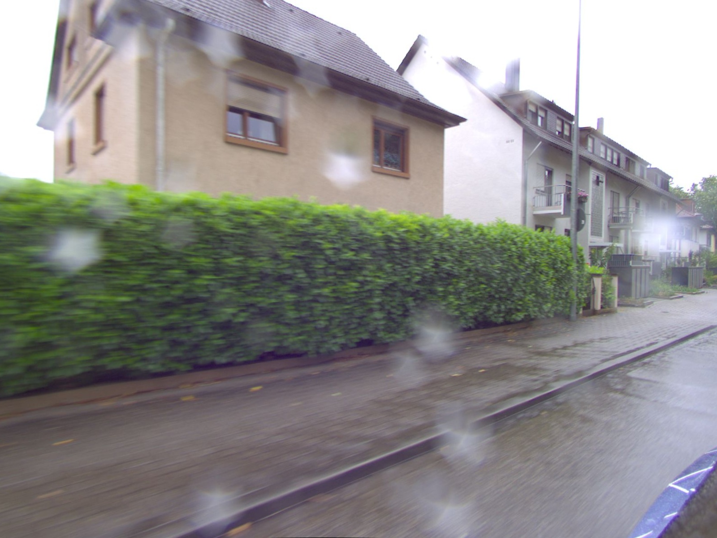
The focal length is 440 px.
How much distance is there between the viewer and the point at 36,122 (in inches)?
150

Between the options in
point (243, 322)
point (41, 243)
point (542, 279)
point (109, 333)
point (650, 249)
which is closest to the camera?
point (41, 243)

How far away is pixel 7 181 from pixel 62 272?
97 cm

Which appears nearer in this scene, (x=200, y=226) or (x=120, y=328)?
(x=120, y=328)

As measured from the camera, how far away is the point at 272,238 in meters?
5.44

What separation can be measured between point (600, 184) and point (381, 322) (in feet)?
77.5

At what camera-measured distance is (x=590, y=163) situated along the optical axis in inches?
977

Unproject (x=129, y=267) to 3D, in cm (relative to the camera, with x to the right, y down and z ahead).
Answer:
(-229, -1, 428)

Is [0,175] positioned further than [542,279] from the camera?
No

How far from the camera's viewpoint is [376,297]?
6.54 meters

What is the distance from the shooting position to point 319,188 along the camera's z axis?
11921 mm

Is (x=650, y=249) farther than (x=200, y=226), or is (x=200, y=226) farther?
(x=650, y=249)

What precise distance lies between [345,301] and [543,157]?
18689mm

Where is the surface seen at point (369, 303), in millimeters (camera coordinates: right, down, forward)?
(142, 478, 6522)

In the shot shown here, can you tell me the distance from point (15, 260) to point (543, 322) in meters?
10.4

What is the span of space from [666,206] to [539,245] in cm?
3363

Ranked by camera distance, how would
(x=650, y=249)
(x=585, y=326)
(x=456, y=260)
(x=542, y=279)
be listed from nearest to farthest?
(x=456, y=260) < (x=542, y=279) < (x=585, y=326) < (x=650, y=249)

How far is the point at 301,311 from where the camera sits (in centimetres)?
571

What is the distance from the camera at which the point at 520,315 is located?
952 centimetres

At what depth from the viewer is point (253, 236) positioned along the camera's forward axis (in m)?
5.28

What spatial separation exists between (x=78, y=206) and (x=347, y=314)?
353 centimetres

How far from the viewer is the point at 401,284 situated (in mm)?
7041

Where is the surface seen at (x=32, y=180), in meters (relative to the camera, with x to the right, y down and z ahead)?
(-3.34, -0.87, 4.31)
